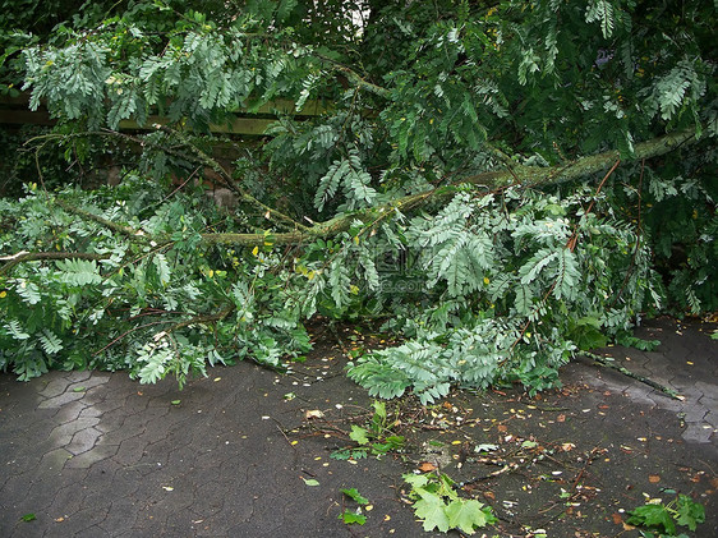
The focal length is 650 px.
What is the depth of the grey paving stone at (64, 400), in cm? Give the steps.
Edge pixels: (39, 408), (83, 392)
Real size ≈ 26.8 cm
Apparent size = √((83 - 39)² + (408 - 392)²) = 47 px
Distance = focal length × real size / apparent size = 650 × 26.8 / 47 = 370.6 cm
